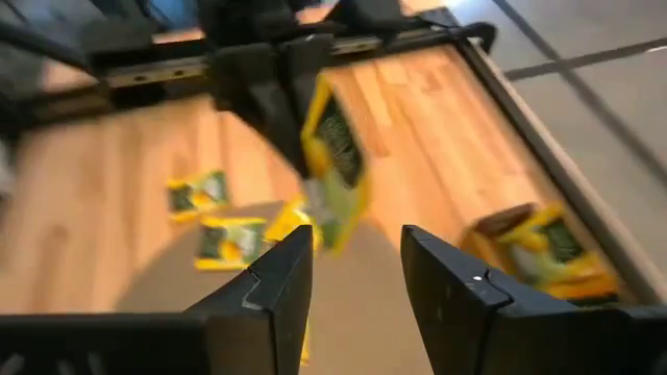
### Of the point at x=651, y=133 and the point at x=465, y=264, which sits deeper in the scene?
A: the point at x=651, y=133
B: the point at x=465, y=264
A: the point at x=651, y=133

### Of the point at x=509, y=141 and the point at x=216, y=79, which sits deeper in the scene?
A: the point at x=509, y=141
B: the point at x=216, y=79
A: the point at x=509, y=141

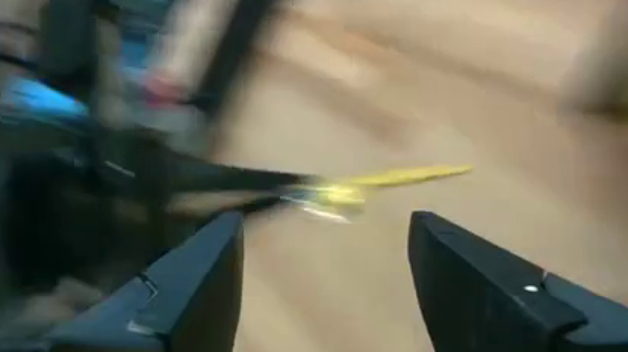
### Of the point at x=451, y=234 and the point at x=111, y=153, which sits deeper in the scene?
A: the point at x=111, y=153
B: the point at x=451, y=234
A: the point at x=111, y=153

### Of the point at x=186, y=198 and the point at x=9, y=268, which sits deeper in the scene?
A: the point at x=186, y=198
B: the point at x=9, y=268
A: the point at x=186, y=198

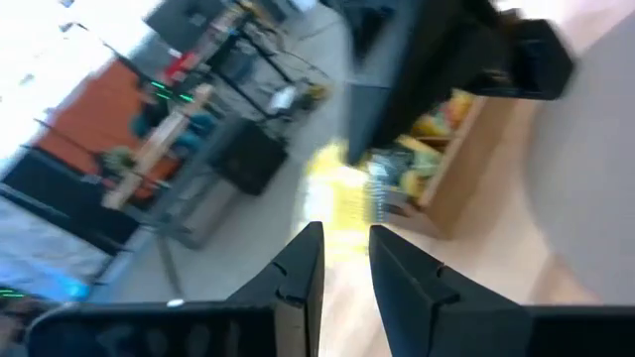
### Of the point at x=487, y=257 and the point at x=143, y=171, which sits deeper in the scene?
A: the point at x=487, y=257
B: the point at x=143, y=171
B: the point at x=143, y=171

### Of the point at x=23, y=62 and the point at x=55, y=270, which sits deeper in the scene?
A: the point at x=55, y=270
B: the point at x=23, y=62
A: the point at x=55, y=270

